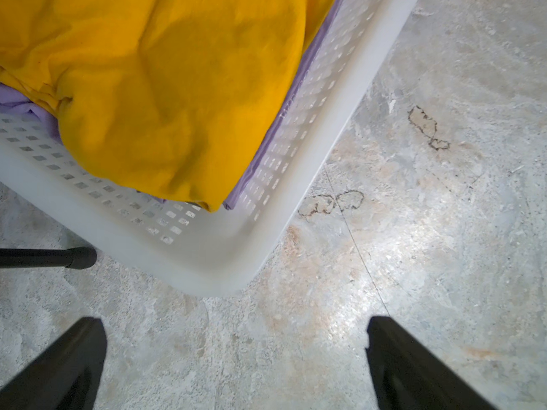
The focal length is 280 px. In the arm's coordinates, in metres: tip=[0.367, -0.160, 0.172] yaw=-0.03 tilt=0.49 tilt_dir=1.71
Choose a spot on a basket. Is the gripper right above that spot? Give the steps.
Basket: pixel (229, 263)
Spot straight below the gripper: (245, 269)
Offset right in the image: about -0.008 m
Offset up in the image: about 0.003 m
Image right, in the arm's axes = (cos(yaw), sin(yaw)) = (cos(-0.03), sin(-0.03)) = (1.000, -0.030)
Image up, in the arm's axes = (-sin(yaw), cos(yaw)) = (0.030, 1.000)
Move = offset right * image right + offset up * image up = -0.008 * (1.000, -0.030) + 0.003 * (0.030, 1.000) = (-0.008, 0.003) m
Goal = tip + move = (0.367, -0.160) + (-0.008, 0.003) = (0.359, -0.157) m
Distance to move = sqrt((-0.008)^2 + 0.003^2) = 0.009 m
Lined up (within 0.02 m)? 0.009 < 0.02, so yes
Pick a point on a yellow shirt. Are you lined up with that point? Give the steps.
Yellow shirt: pixel (162, 65)
Spot straight below the gripper: (245, 269)
Offset right in the image: about -0.054 m
Offset up in the image: about 0.112 m
Image right, in the arm's axes = (cos(yaw), sin(yaw)) = (cos(-0.03), sin(-0.03)) = (1.000, -0.030)
Image up, in the arm's axes = (-sin(yaw), cos(yaw)) = (0.030, 1.000)
Move = offset right * image right + offset up * image up = -0.054 * (1.000, -0.030) + 0.112 * (0.030, 1.000) = (-0.051, 0.114) m
Goal = tip + move = (0.367, -0.160) + (-0.051, 0.114) = (0.316, -0.046) m
Distance to move = sqrt((-0.051)^2 + 0.114^2) = 0.125 m
Lined up (within 0.02 m)? 0.125 >= 0.02, so no
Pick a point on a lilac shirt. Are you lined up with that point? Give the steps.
Lilac shirt: pixel (19, 105)
Spot straight below the gripper: (245, 269)
Offset right in the image: about -0.155 m
Offset up in the image: about 0.090 m
Image right, in the arm's axes = (cos(yaw), sin(yaw)) = (cos(-0.03), sin(-0.03)) = (1.000, -0.030)
Image up, in the arm's axes = (-sin(yaw), cos(yaw)) = (0.030, 1.000)
Move = offset right * image right + offset up * image up = -0.155 * (1.000, -0.030) + 0.090 * (0.030, 1.000) = (-0.152, 0.095) m
Goal = tip + move = (0.367, -0.160) + (-0.152, 0.095) = (0.215, -0.065) m
Distance to move = sqrt((-0.152)^2 + 0.095^2) = 0.179 m
Lined up (within 0.02 m)? 0.179 >= 0.02, so no
